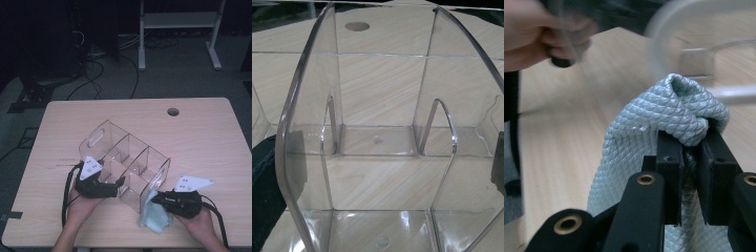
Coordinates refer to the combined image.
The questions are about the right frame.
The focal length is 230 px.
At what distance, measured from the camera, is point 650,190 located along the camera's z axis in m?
0.06

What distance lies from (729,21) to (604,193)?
383 mm

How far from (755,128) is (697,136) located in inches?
5.38

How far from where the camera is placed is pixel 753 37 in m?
0.31

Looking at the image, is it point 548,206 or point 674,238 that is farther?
point 548,206

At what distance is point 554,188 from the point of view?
0.688 feet

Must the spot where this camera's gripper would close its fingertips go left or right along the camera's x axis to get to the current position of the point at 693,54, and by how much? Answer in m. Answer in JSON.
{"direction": "right", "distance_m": 0.066}

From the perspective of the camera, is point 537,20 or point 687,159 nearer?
point 687,159

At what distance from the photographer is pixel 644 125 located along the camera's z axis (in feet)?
0.30

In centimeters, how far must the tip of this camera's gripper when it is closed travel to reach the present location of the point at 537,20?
15.8

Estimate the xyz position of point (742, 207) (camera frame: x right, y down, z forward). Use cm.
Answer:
(3.0, 2.1, 5.6)

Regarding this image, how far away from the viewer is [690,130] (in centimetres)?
8.4

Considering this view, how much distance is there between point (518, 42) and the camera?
0.21 metres

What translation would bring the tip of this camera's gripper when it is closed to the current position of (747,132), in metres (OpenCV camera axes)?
(0.079, 0.000, 0.081)

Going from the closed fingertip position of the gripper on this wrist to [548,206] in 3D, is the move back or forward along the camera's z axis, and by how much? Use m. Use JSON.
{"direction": "forward", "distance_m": 0.087}

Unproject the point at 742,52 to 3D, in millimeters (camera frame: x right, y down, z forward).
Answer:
(152, -100, 289)

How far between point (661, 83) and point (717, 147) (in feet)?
0.11

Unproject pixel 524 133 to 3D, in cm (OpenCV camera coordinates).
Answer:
(-12.0, 0.9, 28.4)

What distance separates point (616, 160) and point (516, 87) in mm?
271

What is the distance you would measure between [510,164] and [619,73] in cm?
117.5

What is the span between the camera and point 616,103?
0.28m

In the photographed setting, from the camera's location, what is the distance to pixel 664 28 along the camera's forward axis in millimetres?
139

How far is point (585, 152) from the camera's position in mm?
232

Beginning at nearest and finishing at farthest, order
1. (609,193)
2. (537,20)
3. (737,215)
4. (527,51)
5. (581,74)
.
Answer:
(737,215), (609,193), (537,20), (527,51), (581,74)

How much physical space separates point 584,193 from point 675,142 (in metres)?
0.13

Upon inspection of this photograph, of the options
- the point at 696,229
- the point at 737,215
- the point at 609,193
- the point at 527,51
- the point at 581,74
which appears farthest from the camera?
the point at 581,74

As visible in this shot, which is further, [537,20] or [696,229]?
[537,20]
